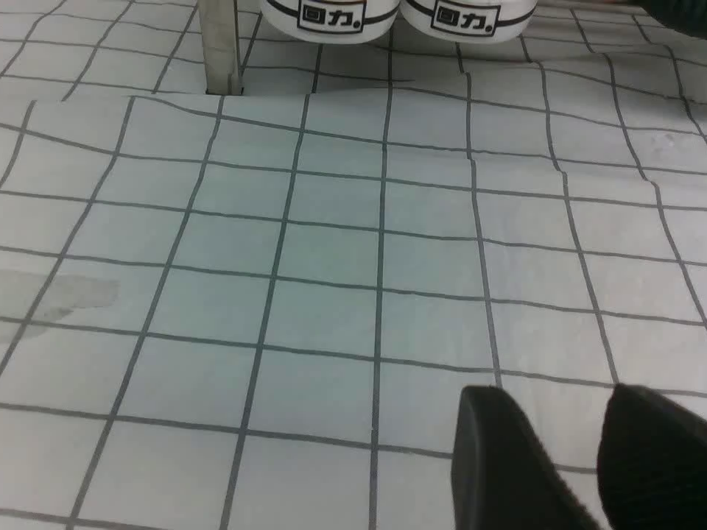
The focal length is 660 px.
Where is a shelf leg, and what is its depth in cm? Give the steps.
Position in the image: (219, 44)
Edges: (202, 49), (239, 45)
Size in pixels = √((239 - 202)² + (49 - 45)²) = 37 px
Actual size ≈ 2.1 cm
Depth = focal length × actual size / size in pixels = 660 × 2.1 / 37 = 37.5 cm
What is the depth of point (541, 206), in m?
0.342
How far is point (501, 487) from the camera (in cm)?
8.7
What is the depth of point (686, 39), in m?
0.484
